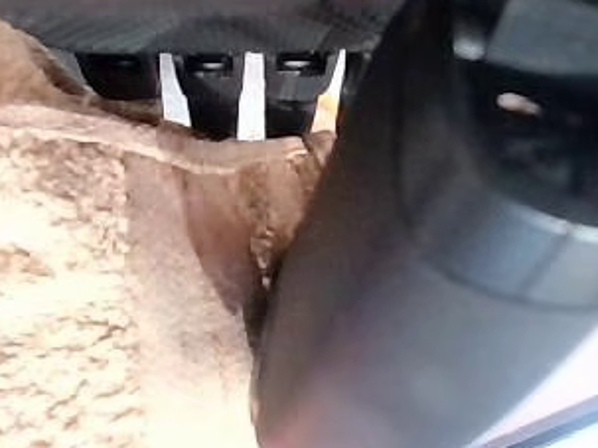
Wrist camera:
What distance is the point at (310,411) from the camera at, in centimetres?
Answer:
Around 9.0 centimeters.
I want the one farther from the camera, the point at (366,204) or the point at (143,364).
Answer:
The point at (143,364).
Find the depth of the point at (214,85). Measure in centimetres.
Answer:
Around 10.9 centimeters.
